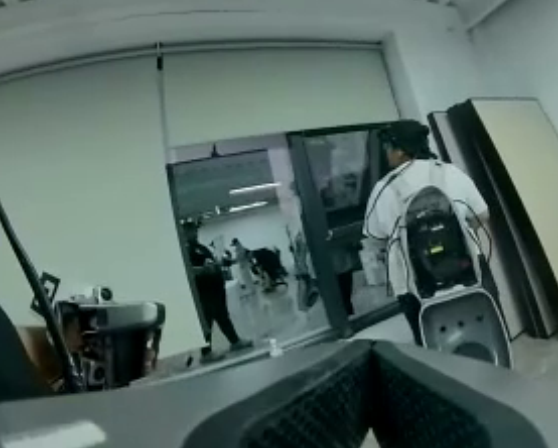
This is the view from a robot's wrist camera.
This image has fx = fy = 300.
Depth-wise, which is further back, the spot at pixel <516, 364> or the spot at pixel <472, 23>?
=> The spot at pixel <472, 23>
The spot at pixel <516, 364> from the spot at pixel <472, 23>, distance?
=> 304 cm
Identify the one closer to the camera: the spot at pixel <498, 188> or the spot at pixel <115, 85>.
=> The spot at pixel <498, 188>
